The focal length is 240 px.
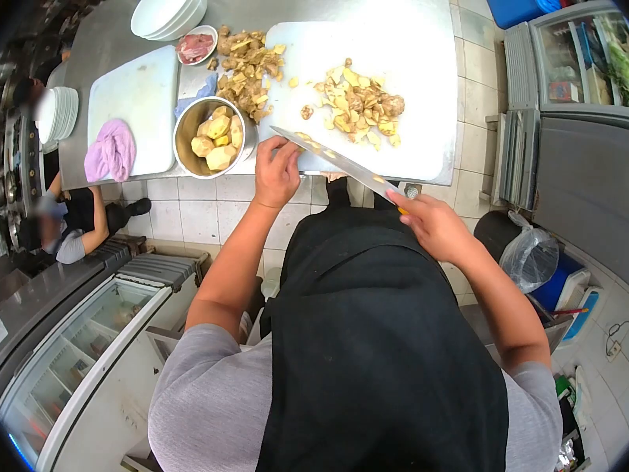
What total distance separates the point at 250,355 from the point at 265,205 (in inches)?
12.32

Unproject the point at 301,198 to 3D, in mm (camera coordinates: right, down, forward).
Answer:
(-79, -215, 1396)

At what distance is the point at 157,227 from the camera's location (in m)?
1.492

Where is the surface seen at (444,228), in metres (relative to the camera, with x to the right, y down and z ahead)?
(0.203, -0.011, 0.340)

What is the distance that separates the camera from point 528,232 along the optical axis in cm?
88.1

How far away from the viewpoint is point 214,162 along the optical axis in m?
0.436

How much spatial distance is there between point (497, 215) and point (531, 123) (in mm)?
645

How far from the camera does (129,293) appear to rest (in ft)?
3.659

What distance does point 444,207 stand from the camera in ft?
1.167

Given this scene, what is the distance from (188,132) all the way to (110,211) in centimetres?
102.6

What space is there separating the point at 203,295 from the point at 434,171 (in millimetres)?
537

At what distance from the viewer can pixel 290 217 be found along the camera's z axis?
1429 millimetres

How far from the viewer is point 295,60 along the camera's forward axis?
40.3 centimetres

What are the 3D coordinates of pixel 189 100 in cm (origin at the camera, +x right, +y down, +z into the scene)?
(-29.6, -31.4, 44.7)

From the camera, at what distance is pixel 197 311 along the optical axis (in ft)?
1.171

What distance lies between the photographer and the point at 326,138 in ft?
1.488

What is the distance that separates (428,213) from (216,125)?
429 millimetres

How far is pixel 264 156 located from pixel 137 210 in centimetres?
150.0
